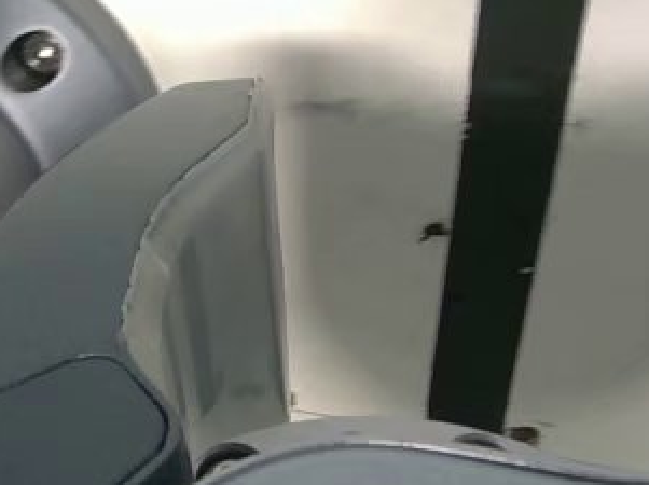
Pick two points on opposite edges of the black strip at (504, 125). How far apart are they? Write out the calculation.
Physical size ≈ 1.9 cm
Opposite edges: (468, 119), (559, 136)
Size in pixels = sqrt((559 - 468)^2 + (136 - 119)^2) = 93 px
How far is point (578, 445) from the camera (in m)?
0.213
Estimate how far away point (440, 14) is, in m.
0.166
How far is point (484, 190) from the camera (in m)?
0.183
